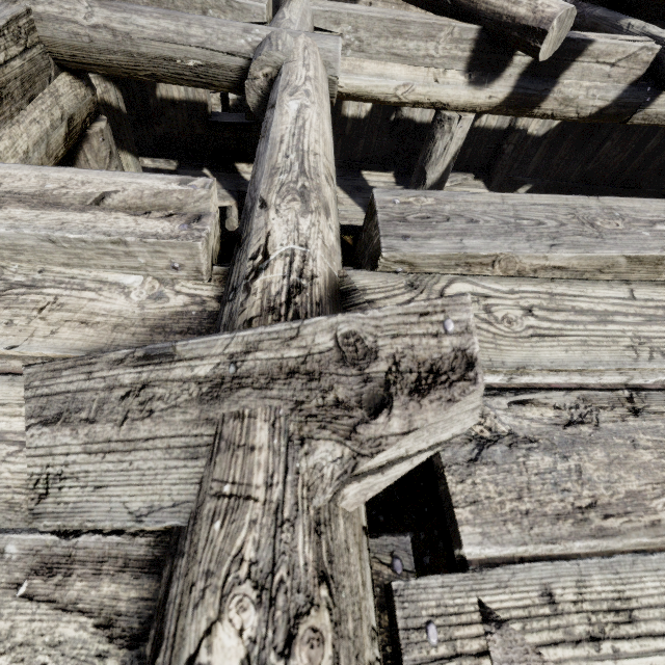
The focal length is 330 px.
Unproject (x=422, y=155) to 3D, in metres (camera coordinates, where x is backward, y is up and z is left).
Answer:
(-5.04, 2.68, -1.36)

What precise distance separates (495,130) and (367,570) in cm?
865

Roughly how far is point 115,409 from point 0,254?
77cm

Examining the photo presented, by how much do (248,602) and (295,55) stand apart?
2745mm

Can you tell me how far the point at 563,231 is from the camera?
125 centimetres

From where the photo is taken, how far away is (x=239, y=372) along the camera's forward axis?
744 mm

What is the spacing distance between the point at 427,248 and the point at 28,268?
1.32 meters

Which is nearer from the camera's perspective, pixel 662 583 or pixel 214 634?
pixel 214 634

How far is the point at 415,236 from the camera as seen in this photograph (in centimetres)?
114

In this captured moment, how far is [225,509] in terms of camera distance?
0.59 meters

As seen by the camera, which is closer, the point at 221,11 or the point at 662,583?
the point at 662,583

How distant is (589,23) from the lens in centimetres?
515

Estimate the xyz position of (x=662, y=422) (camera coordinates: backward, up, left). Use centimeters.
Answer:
(-93, -25, -92)

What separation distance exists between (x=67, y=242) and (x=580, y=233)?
1.78m

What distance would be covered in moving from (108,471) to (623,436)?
1.28 m

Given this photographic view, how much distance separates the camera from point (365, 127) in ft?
22.7

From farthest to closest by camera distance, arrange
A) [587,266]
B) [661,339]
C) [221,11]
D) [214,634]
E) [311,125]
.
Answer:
[221,11], [311,125], [587,266], [661,339], [214,634]

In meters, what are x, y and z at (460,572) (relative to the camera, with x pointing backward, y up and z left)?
(-0.66, -0.48, -0.26)

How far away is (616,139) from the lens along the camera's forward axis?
23.9 feet

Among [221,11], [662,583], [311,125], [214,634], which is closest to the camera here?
[214,634]

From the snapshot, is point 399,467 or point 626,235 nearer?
point 399,467

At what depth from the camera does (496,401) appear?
0.91m

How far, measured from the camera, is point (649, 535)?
742 millimetres
